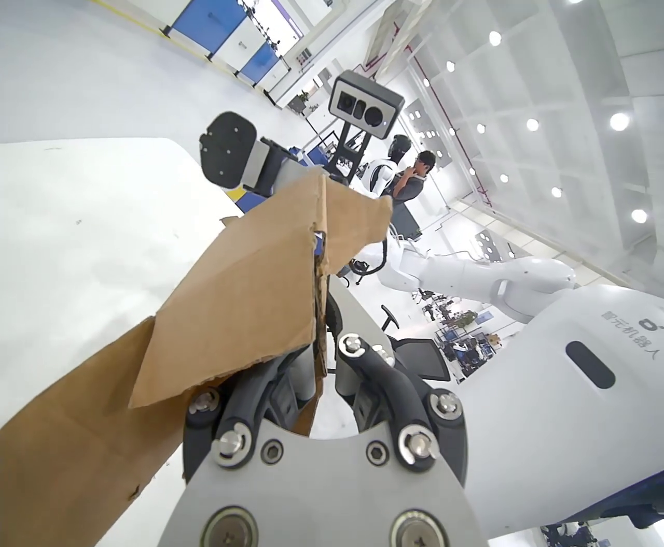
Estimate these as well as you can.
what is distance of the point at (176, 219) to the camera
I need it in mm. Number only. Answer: 508
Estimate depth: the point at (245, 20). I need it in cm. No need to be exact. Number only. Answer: 386
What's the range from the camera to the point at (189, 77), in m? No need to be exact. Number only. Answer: 2.98
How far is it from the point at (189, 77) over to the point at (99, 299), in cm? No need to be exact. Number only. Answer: 398
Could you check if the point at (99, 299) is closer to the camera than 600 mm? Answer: Yes.
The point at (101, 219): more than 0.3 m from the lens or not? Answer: Yes.
